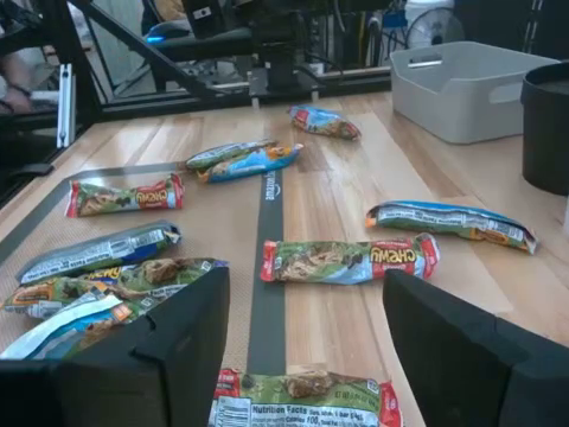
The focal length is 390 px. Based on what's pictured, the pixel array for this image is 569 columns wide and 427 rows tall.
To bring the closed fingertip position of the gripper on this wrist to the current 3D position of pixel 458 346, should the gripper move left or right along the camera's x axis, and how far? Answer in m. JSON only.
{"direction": "right", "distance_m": 0.026}

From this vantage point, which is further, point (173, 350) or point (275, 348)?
point (275, 348)

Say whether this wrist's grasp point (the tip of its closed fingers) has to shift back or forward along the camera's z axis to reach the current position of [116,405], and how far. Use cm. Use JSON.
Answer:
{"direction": "back", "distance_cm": 6.6}

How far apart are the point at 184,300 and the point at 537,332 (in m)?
0.257

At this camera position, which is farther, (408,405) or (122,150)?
(122,150)

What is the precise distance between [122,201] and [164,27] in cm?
91.4

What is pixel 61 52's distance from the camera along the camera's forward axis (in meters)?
0.648

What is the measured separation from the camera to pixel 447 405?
77 mm

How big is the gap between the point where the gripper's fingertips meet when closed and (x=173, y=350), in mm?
54

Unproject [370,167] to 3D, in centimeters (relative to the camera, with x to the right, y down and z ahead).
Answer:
(10.2, -5.4, 46.3)

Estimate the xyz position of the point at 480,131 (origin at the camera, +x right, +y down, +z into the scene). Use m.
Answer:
(0.243, -0.102, 0.485)

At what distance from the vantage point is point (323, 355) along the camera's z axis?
24.7 centimetres

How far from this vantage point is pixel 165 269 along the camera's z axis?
0.971 ft

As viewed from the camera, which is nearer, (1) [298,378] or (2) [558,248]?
(1) [298,378]

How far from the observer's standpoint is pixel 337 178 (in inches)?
17.58

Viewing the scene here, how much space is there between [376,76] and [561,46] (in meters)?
3.438

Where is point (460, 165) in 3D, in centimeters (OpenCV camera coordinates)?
(20.2, -5.5, 45.0)

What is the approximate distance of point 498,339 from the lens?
67mm

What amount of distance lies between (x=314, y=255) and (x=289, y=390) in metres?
0.115

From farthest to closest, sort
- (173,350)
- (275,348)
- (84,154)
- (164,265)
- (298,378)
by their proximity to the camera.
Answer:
(84,154), (164,265), (275,348), (298,378), (173,350)

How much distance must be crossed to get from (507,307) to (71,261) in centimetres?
33.4

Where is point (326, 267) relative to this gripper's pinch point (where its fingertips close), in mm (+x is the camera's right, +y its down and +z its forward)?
(25, 22, 182)

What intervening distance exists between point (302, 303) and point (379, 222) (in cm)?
11.1

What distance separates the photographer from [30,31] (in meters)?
0.665

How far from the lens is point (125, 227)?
39.4 cm

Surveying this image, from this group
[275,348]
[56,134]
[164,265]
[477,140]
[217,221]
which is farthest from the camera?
[56,134]

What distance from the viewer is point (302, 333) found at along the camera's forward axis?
0.263 meters
